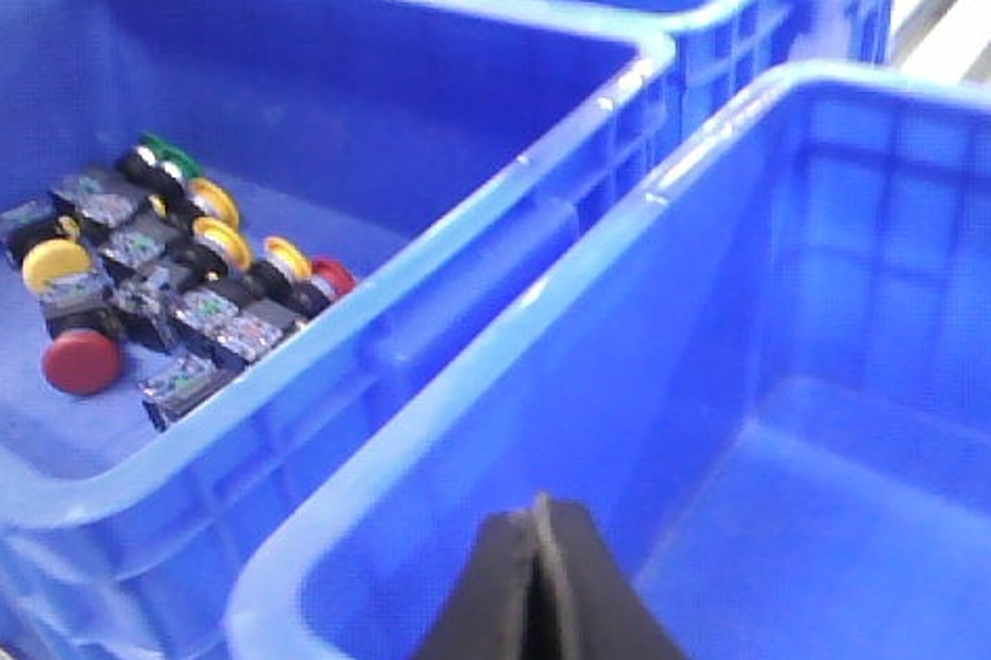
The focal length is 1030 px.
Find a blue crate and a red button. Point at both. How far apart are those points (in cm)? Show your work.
Blue crate: pixel (431, 145), depth ≈ 56.2 cm
Red button: pixel (84, 360), depth ≈ 53.7 cm
Difference in the image plane ≈ 21.2 cm
Depth difference = 56.2 - 53.7 = 2.5 cm
Total distance = sqrt(difference in the image plane^2 + depth difference^2) = sqrt(21.2^2 + 2.5^2) = 21.3 cm
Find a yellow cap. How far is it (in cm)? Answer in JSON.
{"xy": [59, 255], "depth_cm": 59.7}
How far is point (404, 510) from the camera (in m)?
0.27
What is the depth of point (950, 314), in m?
0.44
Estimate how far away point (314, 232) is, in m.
0.63
